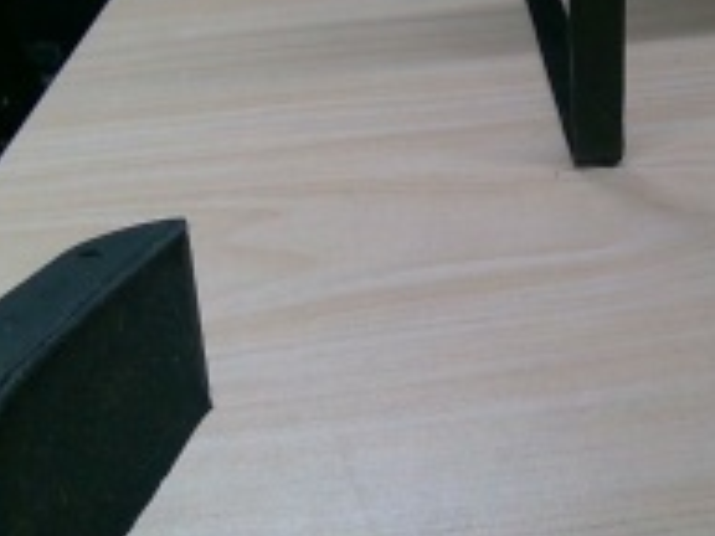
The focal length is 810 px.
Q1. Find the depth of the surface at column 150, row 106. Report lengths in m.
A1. about 0.35 m

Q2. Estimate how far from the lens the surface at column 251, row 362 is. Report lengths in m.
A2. about 0.23 m

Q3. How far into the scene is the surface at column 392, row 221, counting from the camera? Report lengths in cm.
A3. about 27 cm

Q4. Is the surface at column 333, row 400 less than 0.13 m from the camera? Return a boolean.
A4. false

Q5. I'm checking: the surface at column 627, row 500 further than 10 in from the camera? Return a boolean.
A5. false

